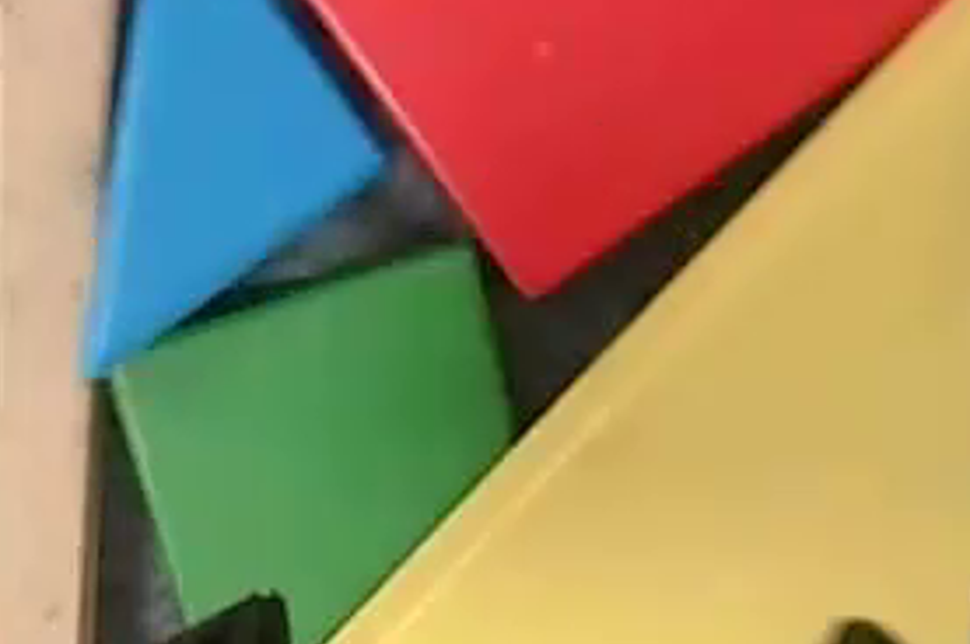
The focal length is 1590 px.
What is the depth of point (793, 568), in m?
0.151
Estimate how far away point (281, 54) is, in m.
0.144
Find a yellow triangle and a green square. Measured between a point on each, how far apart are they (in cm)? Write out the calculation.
Yellow triangle: at (765, 474), depth ≈ 14.8 cm
Green square: at (313, 425), depth ≈ 15.1 cm
Difference in the image plane ≈ 4.2 cm
Depth difference = 15.1 - 14.8 = 0.3 cm
Total distance = √(difference in the image plane² + depth difference²) = √(4.2² + 0.3²) = 4.2 cm
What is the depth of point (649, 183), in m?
0.149
